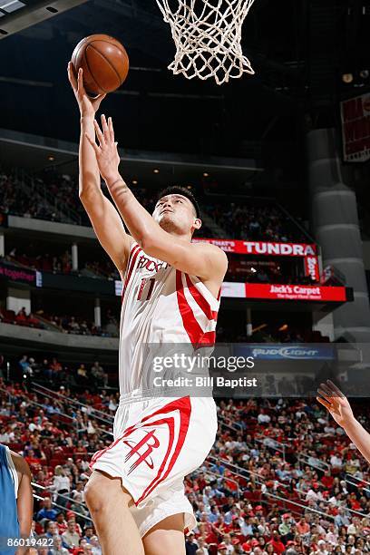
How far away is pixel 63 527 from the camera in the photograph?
35.2 feet

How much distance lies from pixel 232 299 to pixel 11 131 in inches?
359

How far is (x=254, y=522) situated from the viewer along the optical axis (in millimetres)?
13430

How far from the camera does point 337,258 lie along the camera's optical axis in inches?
1078

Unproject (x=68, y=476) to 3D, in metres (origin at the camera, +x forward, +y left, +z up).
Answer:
(12.91, 1.85, -3.17)

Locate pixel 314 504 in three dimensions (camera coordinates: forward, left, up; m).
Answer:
(14.89, -2.37, -4.17)

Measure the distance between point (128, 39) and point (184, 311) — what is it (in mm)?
22046

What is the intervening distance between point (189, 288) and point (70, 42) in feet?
80.9

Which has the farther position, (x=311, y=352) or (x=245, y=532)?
(x=311, y=352)

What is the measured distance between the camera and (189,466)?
343cm

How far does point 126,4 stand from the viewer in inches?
918

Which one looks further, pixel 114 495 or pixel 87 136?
pixel 87 136

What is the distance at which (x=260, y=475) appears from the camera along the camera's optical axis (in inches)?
630

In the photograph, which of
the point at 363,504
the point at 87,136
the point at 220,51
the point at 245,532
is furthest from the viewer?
the point at 363,504

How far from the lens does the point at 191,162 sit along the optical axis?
28.8 meters

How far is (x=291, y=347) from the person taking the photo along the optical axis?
25.0 meters

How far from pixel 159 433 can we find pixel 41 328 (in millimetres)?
21112

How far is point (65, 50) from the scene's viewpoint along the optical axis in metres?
27.2

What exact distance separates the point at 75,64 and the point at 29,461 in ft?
34.6

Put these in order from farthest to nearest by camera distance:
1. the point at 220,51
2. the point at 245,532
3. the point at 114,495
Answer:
1. the point at 245,532
2. the point at 220,51
3. the point at 114,495

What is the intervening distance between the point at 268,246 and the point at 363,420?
21.8 feet

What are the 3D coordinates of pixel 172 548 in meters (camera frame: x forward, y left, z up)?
(3.56, 0.05, -1.19)

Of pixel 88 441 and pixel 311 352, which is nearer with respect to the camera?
pixel 88 441
